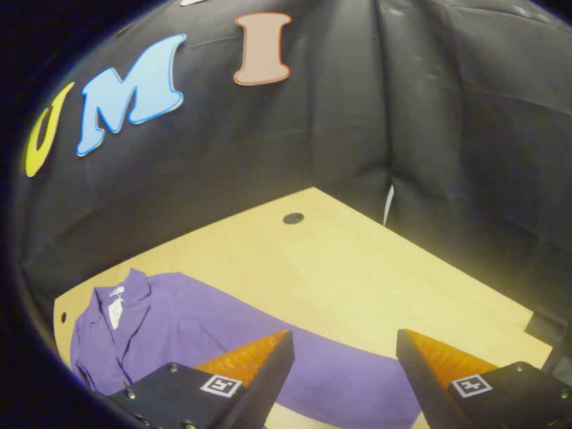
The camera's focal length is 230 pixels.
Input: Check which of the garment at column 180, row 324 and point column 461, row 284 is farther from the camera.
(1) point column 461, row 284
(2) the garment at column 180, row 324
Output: 2
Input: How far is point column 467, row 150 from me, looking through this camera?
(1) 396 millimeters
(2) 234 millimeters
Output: 1
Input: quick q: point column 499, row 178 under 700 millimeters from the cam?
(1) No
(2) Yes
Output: 2
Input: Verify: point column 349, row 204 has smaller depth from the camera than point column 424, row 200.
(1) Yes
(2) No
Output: 2
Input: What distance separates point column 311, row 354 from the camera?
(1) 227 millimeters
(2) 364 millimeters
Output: 1
